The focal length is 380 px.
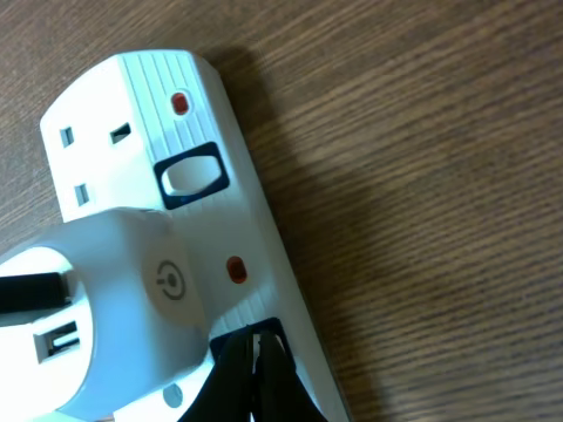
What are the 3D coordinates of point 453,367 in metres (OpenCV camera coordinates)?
(0.046, 0.042, 0.104)

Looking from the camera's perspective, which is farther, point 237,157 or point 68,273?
point 237,157

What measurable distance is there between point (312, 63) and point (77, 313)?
98 millimetres

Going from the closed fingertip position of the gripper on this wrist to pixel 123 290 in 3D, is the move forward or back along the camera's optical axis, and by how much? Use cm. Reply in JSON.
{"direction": "back", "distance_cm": 1.8}

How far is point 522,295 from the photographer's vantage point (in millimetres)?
100

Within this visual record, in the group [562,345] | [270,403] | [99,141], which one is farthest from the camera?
[99,141]

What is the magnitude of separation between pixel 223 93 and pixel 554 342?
117 millimetres

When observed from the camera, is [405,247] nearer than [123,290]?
No

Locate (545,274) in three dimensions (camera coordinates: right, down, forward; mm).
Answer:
(65, 16, 98)

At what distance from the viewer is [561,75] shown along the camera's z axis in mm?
99

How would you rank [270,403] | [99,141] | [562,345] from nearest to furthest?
[270,403]
[562,345]
[99,141]

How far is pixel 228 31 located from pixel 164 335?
0.107 metres

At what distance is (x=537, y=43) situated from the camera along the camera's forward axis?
10.1cm

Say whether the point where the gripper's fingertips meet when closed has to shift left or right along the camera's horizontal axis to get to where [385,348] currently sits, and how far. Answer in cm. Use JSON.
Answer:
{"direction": "right", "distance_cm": 3.7}

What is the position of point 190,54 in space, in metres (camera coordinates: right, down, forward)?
(-0.030, -0.051, 0.121)

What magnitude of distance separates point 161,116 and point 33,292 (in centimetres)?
6.5

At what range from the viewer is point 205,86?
0.119 m

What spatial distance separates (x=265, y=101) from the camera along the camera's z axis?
128 mm

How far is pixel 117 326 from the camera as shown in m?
0.075

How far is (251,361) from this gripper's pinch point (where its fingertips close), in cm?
1.5

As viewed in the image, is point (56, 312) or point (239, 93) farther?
point (239, 93)

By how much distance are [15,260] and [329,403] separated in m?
0.087

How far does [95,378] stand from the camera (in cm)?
7.6

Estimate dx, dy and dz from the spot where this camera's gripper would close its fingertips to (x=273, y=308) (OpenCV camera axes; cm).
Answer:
(0.5, -0.8, 0.9)

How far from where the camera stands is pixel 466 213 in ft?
0.345

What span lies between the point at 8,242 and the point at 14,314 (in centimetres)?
13.2

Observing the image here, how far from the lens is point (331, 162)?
0.390ft
